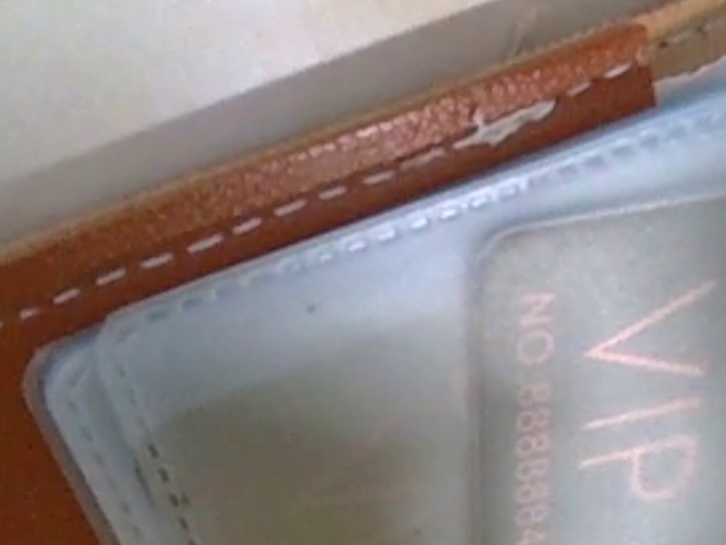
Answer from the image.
Question: please estimate depth for the surface at (522, 83)
(Unit: inches) Return JSON.
Answer: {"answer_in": 2.7}

Question: depth from camera for the surface at (299, 182)
(Unit: inches) Return JSON.
Answer: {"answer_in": 2.5}

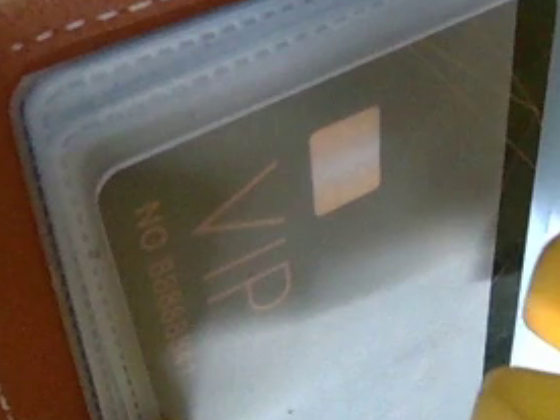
Question: please estimate depth for the surface at (483, 268)
(Unit: inches) Return JSON.
Answer: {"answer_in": 4.3}

Question: depth from camera for the surface at (552, 33)
(Unit: inches) Return JSON.
Answer: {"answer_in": 3.7}

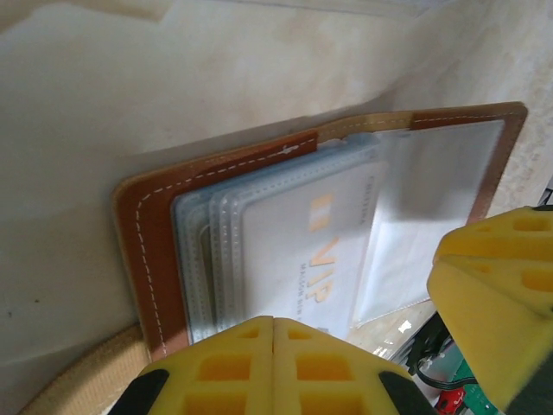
Question: please estimate depth for the surface at (255, 108)
(Unit: inches) Return JSON.
Answer: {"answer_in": 3.3}

Question: depth from camera for the surface at (94, 227)
(Unit: inches) Return JSON.
Answer: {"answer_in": 2.7}

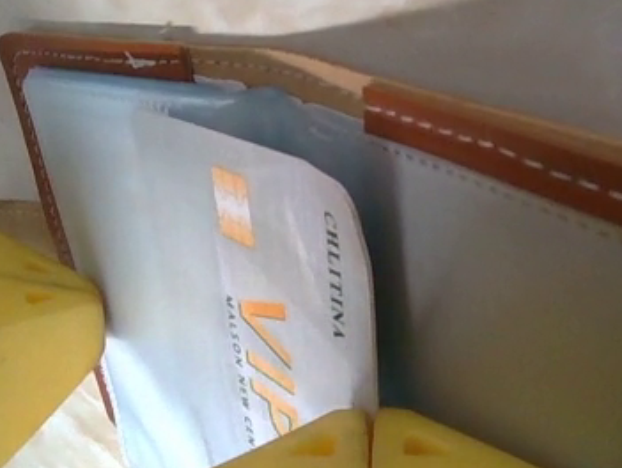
Question: please estimate depth for the surface at (43, 263)
(Unit: inches) Return JSON.
Answer: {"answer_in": 5.9}

Question: depth from camera for the surface at (174, 195)
(Unit: inches) Return JSON.
Answer: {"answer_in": 4.5}

